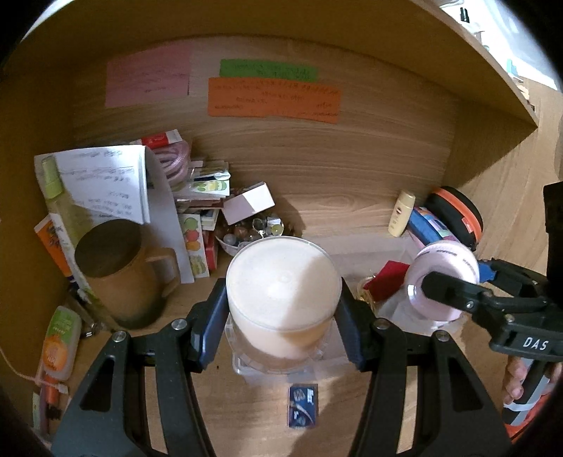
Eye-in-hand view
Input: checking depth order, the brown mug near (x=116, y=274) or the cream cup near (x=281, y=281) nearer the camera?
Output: the cream cup
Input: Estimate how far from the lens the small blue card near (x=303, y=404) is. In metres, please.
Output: 0.162 m
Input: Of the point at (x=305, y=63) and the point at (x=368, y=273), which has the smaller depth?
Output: the point at (x=305, y=63)
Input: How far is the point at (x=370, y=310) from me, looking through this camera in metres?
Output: 0.084 m
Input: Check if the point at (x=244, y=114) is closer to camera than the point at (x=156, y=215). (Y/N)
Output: N
